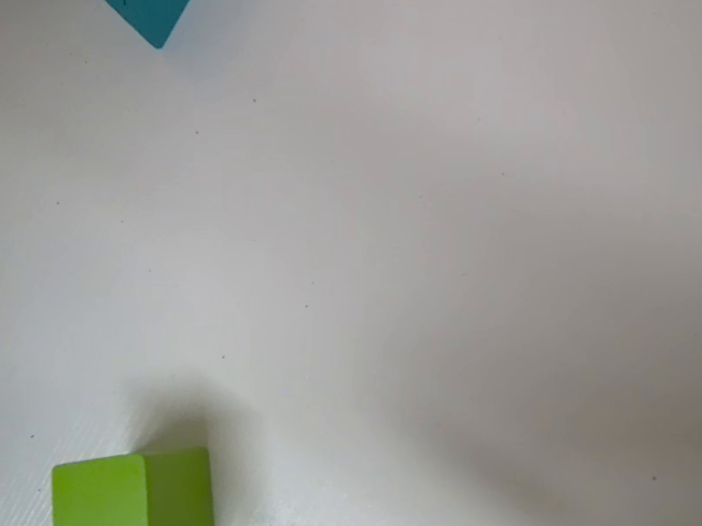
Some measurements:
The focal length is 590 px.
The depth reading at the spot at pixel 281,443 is 6.9 in.
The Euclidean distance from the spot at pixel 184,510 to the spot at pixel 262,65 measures 5.3 in.
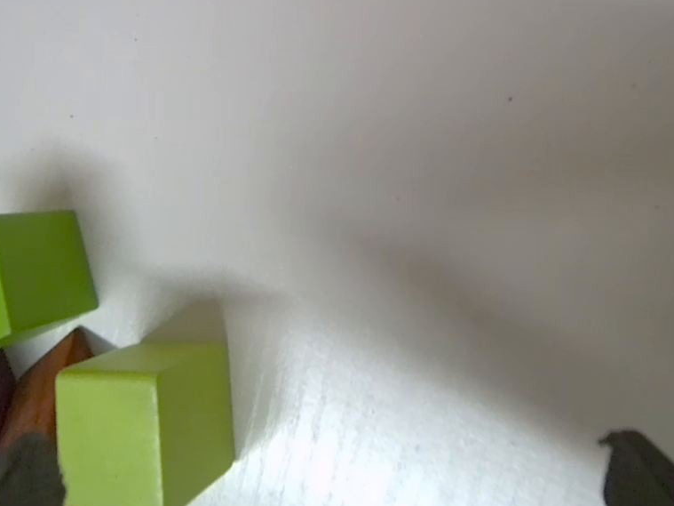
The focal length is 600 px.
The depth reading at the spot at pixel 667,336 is 5.2 in.
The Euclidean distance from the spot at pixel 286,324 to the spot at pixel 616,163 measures 3.4 in.
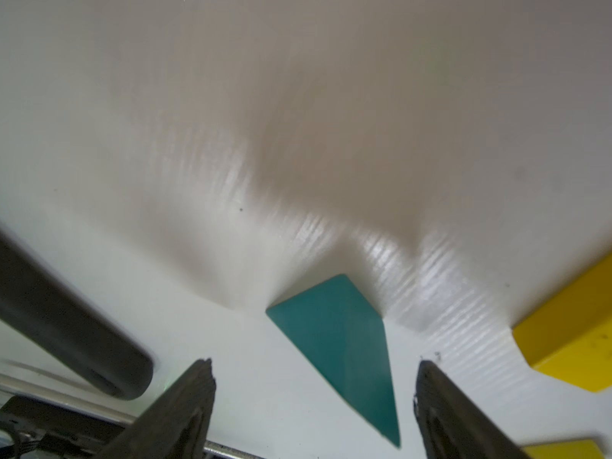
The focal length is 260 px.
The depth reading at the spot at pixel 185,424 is 3.0 in.
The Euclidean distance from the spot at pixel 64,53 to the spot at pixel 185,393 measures 3.6 in.
